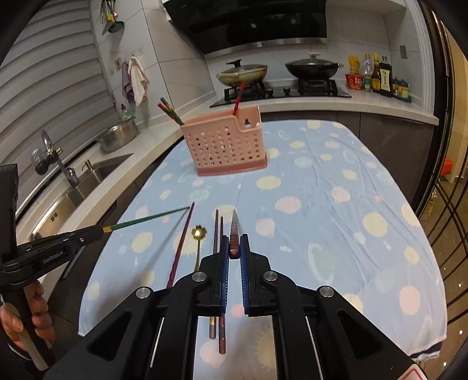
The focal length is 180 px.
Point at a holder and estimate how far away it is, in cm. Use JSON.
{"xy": [225, 144], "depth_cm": 40.7}
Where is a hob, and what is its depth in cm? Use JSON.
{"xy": [277, 95], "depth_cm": 81.0}
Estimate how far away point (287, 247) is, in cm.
26.3
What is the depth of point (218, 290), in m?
0.07
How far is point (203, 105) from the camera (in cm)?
105.2
